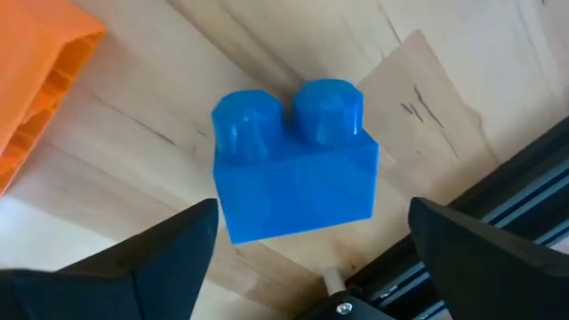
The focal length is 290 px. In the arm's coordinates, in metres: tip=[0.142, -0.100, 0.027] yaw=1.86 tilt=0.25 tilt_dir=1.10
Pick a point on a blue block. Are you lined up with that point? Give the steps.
Blue block: pixel (293, 169)
Spot straight below the gripper: (312, 200)
Gap right in the image ≈ -0.007 m
Gap up in the image ≈ 0.015 m
Image right, in the arm's axes = (cos(yaw), sin(yaw)) = (cos(1.86), sin(1.86)) = (-0.285, 0.958)
Image up, in the arm's axes = (-sin(yaw), cos(yaw)) = (-0.958, -0.285)
Move = gap right × image right + gap up × image up = -0.007 × (-0.285, 0.958) + 0.015 × (-0.958, -0.285) = (-0.012, -0.011) m
Target = tip + move = (0.142, -0.100) + (-0.012, -0.011) = (0.130, -0.111) m
Distance to move = √((-0.012)² + (-0.011)²) = 0.016 m
Lined up (within 0.02 m)? 0.016 < 0.02, so yes
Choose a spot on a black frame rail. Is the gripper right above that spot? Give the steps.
Black frame rail: pixel (498, 204)
Spot straight below the gripper: (312, 200)
Gap right in the image ≈ 0.124 m
Gap up in the image ≈ -0.038 m
Image right, in the arm's axes = (cos(yaw), sin(yaw)) = (cos(1.86), sin(1.86)) = (-0.285, 0.958)
Image up, in the arm's axes = (-sin(yaw), cos(yaw)) = (-0.958, -0.285)
Move = gap right × image right + gap up × image up = 0.124 × (-0.285, 0.958) + (-0.038) × (-0.958, -0.285) = (0.001, 0.130) m
Target = tip + move = (0.142, -0.100) + (0.001, 0.130) = (0.143, 0.030) m
Distance to move = √(0.001² + 0.130²) = 0.130 m
Lined up (within 0.02 m)? 0.130 ≥ 0.02, so no
